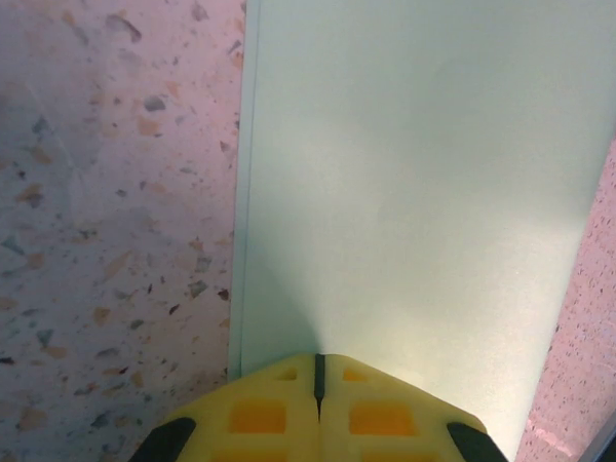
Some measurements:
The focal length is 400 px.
**Estimate the distance that separates the paper at 418,178 and point 565,296. Give it in centimetres.**
13.3 cm

**Estimate the distance that separates point 179,255 and point 447,348. Give it in centimetres.**
9.8 cm

**Estimate the distance that separates point 525,286 and point 479,246. Give it in centimetres.**
4.6 cm

